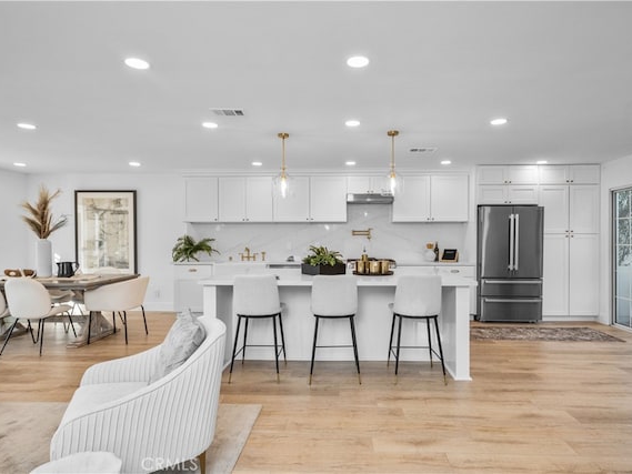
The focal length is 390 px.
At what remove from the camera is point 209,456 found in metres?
2.36

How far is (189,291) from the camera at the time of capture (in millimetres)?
6405

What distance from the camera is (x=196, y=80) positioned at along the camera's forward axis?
9.28 ft

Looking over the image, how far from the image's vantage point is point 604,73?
2.67m

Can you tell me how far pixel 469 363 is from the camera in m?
3.67

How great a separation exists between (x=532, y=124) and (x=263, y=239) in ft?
14.7

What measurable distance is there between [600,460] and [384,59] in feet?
9.00

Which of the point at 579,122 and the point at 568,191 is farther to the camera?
the point at 568,191

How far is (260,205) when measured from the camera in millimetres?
6615

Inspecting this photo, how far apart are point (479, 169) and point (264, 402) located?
191 inches

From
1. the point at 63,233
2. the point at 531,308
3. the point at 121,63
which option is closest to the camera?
the point at 121,63

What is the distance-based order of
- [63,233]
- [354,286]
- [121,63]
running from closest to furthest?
[121,63], [354,286], [63,233]

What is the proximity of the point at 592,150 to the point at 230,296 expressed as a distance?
490cm

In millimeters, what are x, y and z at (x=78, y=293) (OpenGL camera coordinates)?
(-3013, -719, -5070)

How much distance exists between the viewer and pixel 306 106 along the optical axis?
335 cm

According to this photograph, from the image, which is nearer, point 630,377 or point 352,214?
point 630,377

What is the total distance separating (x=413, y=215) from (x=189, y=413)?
5.18 metres

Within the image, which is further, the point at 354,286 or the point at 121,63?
the point at 354,286

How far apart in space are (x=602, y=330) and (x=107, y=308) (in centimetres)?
664

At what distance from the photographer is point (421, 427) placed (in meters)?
2.69

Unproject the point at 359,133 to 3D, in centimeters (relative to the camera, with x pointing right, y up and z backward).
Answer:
(47, 112, -425)

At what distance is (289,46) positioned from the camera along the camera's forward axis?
230cm

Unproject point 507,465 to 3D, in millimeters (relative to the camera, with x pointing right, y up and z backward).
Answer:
(1097, -1314, -2241)
